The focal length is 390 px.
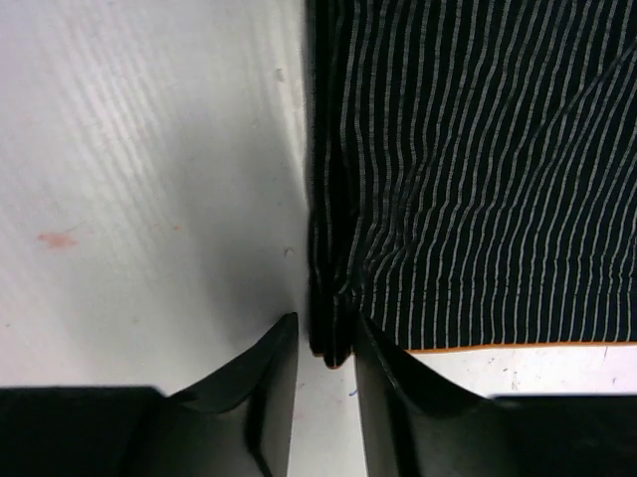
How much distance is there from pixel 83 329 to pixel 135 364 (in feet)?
0.077

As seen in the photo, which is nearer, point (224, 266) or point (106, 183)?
point (106, 183)

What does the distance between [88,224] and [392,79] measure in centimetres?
10.3

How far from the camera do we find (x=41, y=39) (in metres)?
0.095

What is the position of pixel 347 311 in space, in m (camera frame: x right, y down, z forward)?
(0.008, 0.026, 0.153)

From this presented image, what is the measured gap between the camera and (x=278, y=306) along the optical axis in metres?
0.150

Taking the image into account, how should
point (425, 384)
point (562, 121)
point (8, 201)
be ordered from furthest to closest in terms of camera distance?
1. point (562, 121)
2. point (8, 201)
3. point (425, 384)

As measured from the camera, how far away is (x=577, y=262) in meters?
0.162

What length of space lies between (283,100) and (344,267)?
0.062 m

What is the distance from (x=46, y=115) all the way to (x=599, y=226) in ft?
0.636

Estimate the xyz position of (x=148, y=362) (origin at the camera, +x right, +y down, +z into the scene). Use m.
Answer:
(-0.067, 0.044, 0.147)

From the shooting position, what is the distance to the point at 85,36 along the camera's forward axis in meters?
0.097

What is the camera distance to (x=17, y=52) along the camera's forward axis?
0.095 metres

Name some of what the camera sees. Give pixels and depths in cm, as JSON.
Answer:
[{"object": "black underwear", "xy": [478, 169], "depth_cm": 13.9}]

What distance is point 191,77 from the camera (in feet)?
0.351

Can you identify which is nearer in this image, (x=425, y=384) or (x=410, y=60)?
(x=425, y=384)

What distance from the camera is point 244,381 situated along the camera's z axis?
8.0 centimetres

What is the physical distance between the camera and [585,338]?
0.575 ft
